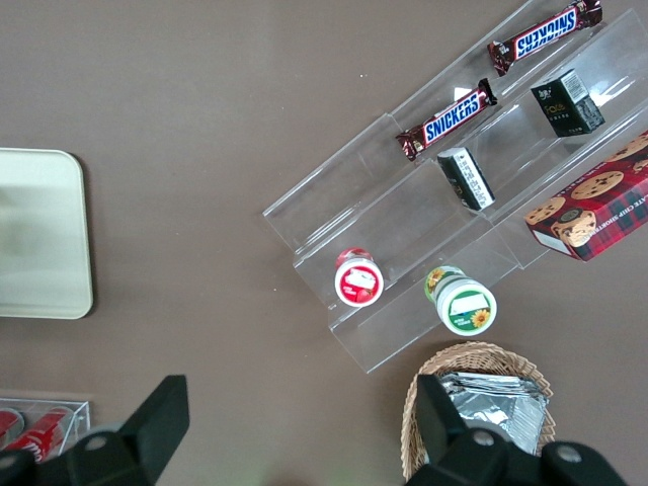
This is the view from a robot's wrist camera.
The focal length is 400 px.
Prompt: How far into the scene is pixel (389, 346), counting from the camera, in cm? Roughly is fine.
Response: Around 55 cm.

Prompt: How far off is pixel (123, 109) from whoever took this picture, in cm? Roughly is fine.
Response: About 57 cm from the camera.

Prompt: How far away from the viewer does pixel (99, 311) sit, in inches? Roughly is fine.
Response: Roughly 25 in from the viewpoint.

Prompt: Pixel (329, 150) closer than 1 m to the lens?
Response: yes

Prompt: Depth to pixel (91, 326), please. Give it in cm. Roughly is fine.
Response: 63 cm or so.

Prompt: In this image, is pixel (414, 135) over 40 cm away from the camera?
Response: yes

